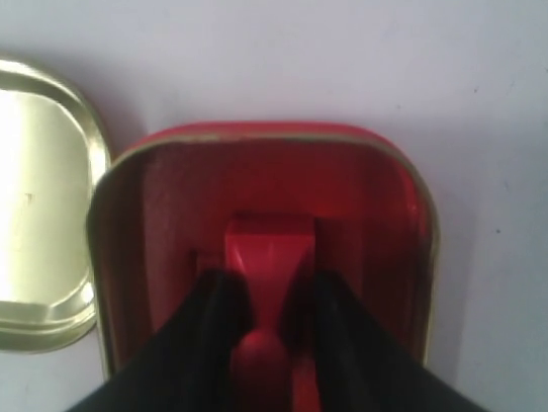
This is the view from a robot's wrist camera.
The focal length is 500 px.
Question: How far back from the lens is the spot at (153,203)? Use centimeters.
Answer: 12.9 cm

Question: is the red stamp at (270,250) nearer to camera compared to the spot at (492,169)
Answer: Yes

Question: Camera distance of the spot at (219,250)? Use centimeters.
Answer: 13.3 cm

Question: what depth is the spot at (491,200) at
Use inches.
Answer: 5.7 in

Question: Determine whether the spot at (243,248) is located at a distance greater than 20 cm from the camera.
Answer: No

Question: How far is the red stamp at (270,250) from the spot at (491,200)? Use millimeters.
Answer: 74 mm

